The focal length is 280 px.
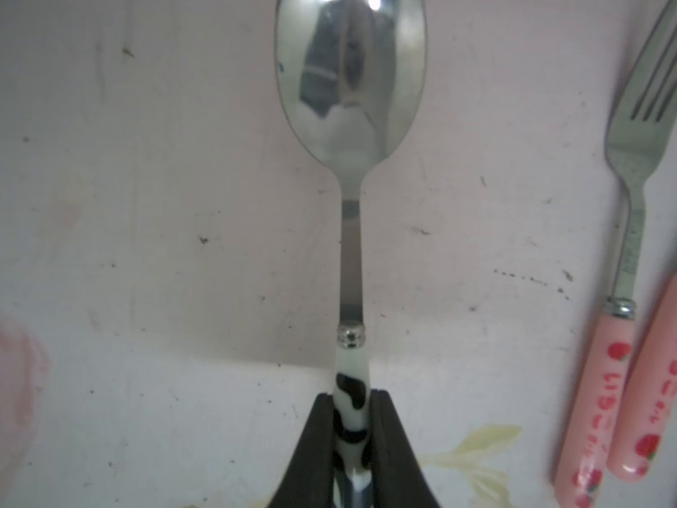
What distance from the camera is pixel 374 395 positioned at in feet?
0.300

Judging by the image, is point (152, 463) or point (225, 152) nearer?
point (225, 152)

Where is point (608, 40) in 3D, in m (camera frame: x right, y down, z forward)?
(0.092, -0.068, 0.090)

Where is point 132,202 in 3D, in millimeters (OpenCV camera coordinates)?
(-69, -16, 99)

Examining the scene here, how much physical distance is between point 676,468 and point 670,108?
149mm

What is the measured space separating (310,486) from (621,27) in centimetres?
15.8

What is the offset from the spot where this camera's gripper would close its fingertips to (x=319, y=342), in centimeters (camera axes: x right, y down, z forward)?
(-1.2, -1.7, 1.3)

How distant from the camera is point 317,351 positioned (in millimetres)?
110

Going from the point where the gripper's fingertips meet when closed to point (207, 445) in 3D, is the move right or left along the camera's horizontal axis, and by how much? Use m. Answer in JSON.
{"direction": "left", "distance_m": 0.057}

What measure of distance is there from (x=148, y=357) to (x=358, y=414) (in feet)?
0.262

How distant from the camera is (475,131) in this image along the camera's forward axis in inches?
3.77

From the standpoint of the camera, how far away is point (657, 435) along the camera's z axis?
108 millimetres

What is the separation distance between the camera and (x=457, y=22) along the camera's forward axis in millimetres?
89

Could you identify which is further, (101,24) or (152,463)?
(152,463)

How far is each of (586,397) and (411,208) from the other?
3.89 inches

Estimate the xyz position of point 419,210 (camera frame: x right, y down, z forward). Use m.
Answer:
(0.029, -0.015, 0.101)

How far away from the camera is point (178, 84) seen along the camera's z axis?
0.303 feet

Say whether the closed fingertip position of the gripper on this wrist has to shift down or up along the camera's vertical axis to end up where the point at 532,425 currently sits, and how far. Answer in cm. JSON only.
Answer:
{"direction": "down", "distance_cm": 2.0}

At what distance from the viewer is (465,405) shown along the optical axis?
0.380 ft

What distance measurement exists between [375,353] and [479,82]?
0.098 meters

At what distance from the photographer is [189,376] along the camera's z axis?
0.112m

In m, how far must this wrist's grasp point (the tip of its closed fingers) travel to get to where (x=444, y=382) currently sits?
0.042

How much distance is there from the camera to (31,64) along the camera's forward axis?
9.1cm

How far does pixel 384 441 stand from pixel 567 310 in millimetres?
91
